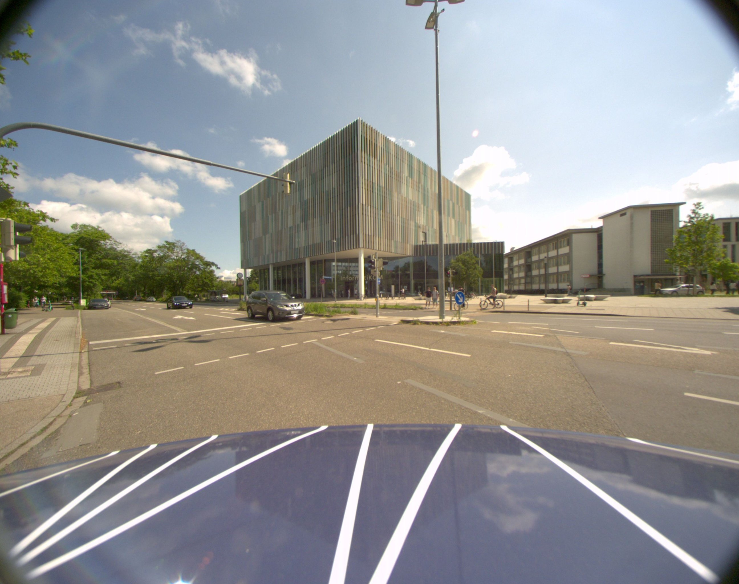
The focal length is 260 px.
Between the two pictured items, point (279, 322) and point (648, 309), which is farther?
point (648, 309)

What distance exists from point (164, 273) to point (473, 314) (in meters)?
79.0

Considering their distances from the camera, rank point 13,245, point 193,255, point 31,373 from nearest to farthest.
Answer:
point 13,245, point 31,373, point 193,255

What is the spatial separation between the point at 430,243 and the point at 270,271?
36.5 metres

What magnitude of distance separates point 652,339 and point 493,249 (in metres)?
44.3

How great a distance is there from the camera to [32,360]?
6998mm

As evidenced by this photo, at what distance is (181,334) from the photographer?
453 inches

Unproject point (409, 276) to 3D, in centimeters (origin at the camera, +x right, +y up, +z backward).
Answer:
(752, 366, -5089)

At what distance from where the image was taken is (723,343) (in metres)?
7.17

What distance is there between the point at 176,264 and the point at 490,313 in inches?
2953

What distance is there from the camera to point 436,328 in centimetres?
1045

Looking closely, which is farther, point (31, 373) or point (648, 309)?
point (648, 309)

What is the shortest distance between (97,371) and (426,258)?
4819 centimetres

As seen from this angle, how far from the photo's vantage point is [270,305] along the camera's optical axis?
1356cm

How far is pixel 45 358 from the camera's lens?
23.6ft

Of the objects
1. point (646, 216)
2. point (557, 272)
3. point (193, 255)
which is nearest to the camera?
point (646, 216)

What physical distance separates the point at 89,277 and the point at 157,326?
39123mm

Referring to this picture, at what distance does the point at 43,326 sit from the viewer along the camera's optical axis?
13.1 meters

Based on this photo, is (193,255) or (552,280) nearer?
(552,280)

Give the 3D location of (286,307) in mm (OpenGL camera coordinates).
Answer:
(-4429, -676, -13544)

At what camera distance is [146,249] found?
63.0 metres

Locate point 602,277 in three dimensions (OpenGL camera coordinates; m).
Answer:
(38.88, 2.94, -43.61)

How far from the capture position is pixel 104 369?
631cm
